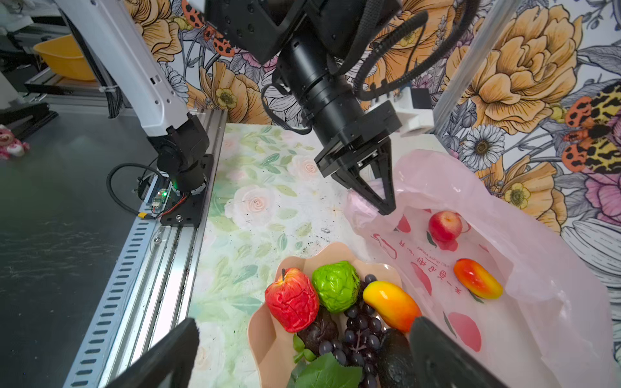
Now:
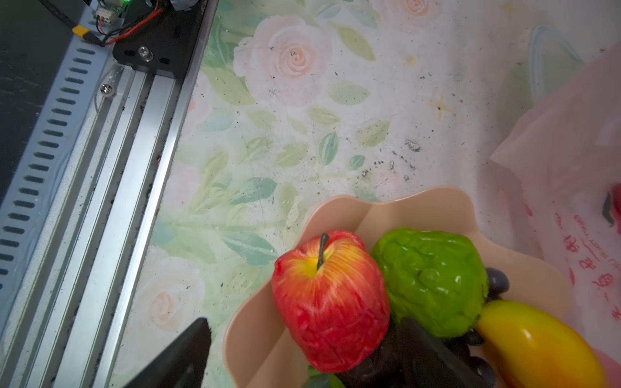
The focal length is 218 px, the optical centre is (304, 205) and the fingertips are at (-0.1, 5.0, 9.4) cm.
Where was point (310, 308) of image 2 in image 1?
[281, 292]
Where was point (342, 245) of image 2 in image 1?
[290, 270]
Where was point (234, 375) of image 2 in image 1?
[254, 354]
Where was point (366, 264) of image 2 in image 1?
[300, 273]
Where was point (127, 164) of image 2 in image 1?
[169, 278]
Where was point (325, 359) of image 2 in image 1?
[293, 319]
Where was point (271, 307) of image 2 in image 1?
[267, 318]
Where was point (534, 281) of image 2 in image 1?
[386, 274]
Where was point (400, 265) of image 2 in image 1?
[319, 277]
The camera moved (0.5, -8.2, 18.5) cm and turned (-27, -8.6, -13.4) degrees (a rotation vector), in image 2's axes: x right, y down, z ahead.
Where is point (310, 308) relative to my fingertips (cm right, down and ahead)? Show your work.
In image 1: (281, 292)
Lens distortion: small
Without the rotation = (281, 292) rotated by (27, 8.6, 13.4) degrees = (308, 182)
Parallax in y = 182 − 308 = -126 px
Pixels from centre = 182 − 205 = -23 px
Depth = (focal length × move down − pixels from centre × move ahead) / parallax = (218 × (-8.2) − (-23) × 18.5) / (-126) = (-1787.6 − (-425.5)) / (-126) = -1362.1 / (-126) = 10.8 cm
Right of the camera ≈ 0.3 cm
Down from the camera ≈ 4.8 cm
Offset = (right, down, depth) − fingertips = (0.3, 4.8, 10.8) − (-0.1, 5.0, 9.4) = (0.4, -0.2, 1.4) cm
If I closed now, would that point be between the fingertips? maybe
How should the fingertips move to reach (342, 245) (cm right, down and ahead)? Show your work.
In image 1: (290, 270)
Lens distortion: small, but non-square pixels can throw off triangulation
Depth by eye ≈ 11.8 cm
Right of the camera ≈ 2.0 cm
Down from the camera ≈ 2.0 cm
Offset = (right, down, depth) − fingertips = (2.0, 2.0, 11.8) − (-0.1, 5.0, 9.4) = (2.1, -3.0, 2.4) cm
If I closed now, would that point be between the fingertips? no
